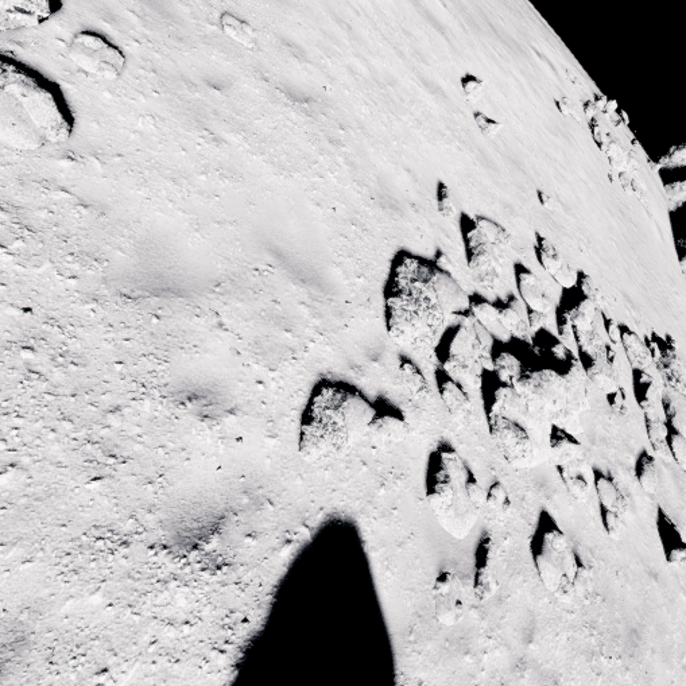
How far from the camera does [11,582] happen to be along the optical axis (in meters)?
2.94

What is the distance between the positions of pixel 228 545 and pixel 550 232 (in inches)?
417

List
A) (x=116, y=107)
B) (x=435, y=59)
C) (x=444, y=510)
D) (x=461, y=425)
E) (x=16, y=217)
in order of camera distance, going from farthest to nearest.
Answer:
(x=435, y=59), (x=461, y=425), (x=444, y=510), (x=116, y=107), (x=16, y=217)

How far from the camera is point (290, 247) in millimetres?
5378

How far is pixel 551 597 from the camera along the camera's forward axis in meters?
6.42

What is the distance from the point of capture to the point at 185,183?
4.73 meters

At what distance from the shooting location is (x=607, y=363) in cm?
983

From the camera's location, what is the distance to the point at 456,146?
30.4 feet

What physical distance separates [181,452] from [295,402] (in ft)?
4.21

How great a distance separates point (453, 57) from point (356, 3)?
11.3 ft

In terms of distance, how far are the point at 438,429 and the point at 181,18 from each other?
656cm

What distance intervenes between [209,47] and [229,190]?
2.34 metres

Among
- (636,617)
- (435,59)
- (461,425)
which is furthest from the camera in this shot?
(435,59)

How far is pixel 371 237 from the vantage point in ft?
21.2

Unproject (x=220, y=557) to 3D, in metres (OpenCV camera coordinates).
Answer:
(-1.02, 1.78, 3.78)

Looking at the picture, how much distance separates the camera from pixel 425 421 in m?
5.89

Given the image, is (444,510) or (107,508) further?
(444,510)

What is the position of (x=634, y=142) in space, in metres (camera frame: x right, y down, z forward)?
(14.71, -10.16, 20.79)

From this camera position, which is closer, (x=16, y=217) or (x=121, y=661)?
(x=121, y=661)

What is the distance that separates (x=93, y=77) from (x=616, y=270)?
1422cm

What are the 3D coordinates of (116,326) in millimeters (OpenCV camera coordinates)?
(-1975, -153, 3812)

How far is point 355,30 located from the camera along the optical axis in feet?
27.2

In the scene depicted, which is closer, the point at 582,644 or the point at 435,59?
the point at 582,644
